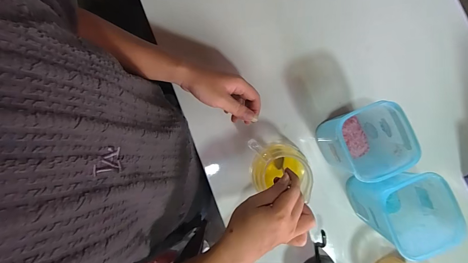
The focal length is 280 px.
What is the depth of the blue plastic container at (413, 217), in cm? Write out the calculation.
Edges: (356, 214), (462, 214)
Real span ~ 16.8 cm
Apparent span = 462 - 356 = 106 px
Depth = focal length * real span / apparent span = 280 * 16.8 / 106 = 44.4 cm
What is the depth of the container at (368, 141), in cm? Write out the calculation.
Edges: (326, 160), (412, 128)
Real span ~ 15.0 cm
Apparent span = sqrt((412 - 326)**2 + (160 - 128)**2) = 92 px
Depth = focal length * real span / apparent span = 280 * 15.0 / 92 = 45.7 cm
